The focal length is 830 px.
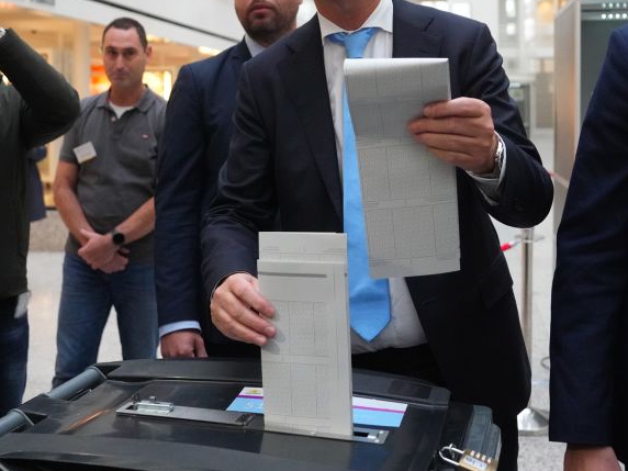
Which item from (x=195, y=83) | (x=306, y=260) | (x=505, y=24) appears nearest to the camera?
(x=306, y=260)

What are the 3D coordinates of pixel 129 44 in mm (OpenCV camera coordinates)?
(-892, -921, 3934)

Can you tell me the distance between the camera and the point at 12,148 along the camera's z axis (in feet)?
8.44

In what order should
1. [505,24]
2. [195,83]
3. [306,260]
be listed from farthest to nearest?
[505,24] > [195,83] > [306,260]

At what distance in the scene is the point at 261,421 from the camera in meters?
1.18

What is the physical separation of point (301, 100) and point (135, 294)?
7.57 ft

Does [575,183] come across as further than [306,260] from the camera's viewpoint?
Yes

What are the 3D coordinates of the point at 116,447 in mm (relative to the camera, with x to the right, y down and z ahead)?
(-248, 265, 1064)

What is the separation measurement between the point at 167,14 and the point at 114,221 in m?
15.8

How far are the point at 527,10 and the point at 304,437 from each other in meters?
26.9

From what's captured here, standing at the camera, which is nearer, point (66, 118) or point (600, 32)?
point (66, 118)

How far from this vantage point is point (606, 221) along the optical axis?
1.46m

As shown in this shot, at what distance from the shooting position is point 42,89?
2506 mm

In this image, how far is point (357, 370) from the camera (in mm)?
1413

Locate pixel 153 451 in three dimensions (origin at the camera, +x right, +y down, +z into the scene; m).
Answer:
(-0.20, 0.26, 1.04)

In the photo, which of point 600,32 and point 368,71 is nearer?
point 368,71

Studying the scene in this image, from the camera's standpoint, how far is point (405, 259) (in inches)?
49.1

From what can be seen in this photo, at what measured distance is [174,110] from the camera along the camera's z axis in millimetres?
2287

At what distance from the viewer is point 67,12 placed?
13752 mm

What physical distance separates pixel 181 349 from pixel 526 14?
25.9 m

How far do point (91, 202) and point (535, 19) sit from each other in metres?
29.8

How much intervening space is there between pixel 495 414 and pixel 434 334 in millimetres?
251

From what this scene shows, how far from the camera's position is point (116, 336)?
5.65 m
